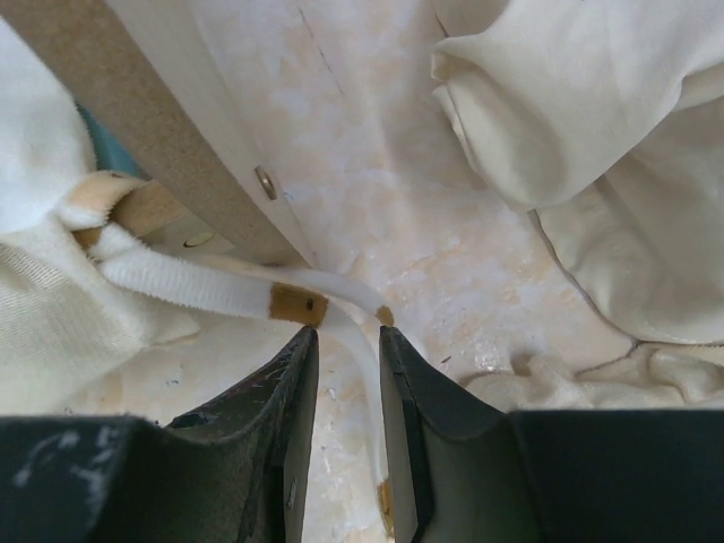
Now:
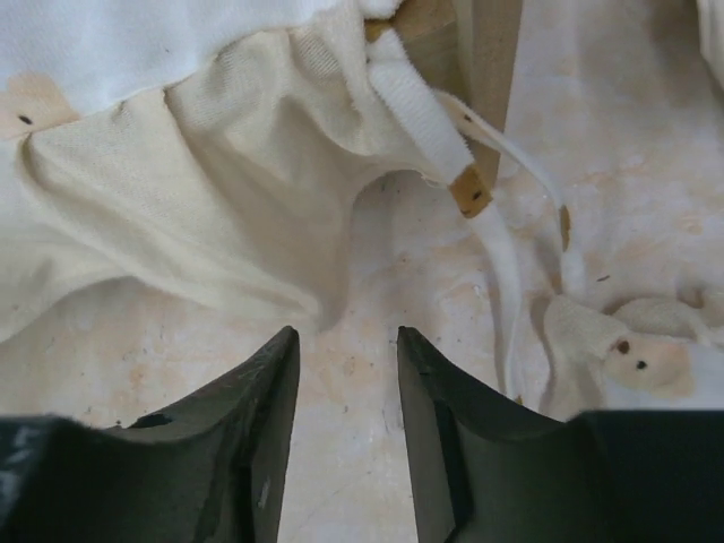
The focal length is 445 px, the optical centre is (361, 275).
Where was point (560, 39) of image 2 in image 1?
[369, 134]
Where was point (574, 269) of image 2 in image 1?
hidden
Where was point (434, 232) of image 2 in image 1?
[281, 340]
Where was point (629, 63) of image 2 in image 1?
[432, 152]
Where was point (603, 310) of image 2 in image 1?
hidden
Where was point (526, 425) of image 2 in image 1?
on the gripper
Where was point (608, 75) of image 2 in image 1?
[416, 164]
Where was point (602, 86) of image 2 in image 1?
[413, 175]
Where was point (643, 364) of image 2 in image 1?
hidden
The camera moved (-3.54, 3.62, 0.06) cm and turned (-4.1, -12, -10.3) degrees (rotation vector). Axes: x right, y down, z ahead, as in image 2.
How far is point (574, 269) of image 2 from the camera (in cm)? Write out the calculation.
Match in image 1: hidden, so can't triangulate
Depth by eye ~ 21.6 cm
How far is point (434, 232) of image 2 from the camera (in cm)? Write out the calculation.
Match in image 1: (281, 340)
Lens distortion: small
With the camera's turn undone = (281, 340) rotated by (4.1, 12, 10.3) degrees = (368, 300)
Parallax in y = 300 - 232 = 68 px
Pixels from centre = 300 - 275 = 25 px
Depth = (focal length * move down - pixels from centre * move ahead) / parallax = (445 * 3.62 - 25 * 0.06) / 68 = (1610.9 - 1.5) / 68 = 1609.4 / 68 = 23.7 cm
